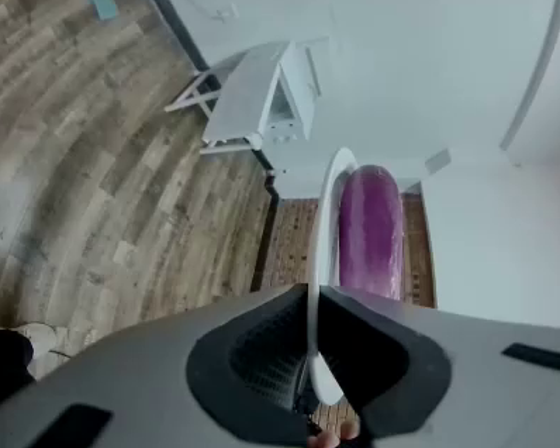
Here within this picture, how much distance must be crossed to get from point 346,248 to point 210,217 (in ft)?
4.520

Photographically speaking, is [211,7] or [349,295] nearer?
[349,295]

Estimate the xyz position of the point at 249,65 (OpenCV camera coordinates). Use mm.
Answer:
(-149, -667, 752)

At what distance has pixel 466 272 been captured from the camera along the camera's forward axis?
3.703 feet

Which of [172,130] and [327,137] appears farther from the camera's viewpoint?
[327,137]

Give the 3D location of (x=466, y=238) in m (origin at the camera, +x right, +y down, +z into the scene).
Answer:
(1.301, 0.161, 1.186)

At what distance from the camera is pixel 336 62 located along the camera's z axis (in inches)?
35.81

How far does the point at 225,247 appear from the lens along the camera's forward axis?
1.567 m

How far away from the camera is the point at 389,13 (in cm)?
59.5

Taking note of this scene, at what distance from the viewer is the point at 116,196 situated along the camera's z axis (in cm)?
83.7

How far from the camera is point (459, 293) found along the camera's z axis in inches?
43.96

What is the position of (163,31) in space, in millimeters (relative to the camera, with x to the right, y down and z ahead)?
(-700, -1025, 830)

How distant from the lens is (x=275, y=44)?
0.831 meters

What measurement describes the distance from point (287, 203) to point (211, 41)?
148.8 cm

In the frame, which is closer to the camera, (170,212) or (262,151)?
(170,212)

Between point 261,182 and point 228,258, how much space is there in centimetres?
77.7

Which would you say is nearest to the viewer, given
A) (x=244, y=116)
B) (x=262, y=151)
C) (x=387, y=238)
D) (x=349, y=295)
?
(x=349, y=295)

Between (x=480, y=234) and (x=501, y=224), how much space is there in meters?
0.205

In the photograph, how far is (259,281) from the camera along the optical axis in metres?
1.833

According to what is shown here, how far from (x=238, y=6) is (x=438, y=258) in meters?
1.948

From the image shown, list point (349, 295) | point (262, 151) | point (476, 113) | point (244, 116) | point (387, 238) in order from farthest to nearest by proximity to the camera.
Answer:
point (262, 151) → point (476, 113) → point (244, 116) → point (387, 238) → point (349, 295)

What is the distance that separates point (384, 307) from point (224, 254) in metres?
1.554

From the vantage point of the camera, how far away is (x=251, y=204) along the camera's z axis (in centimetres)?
184.4
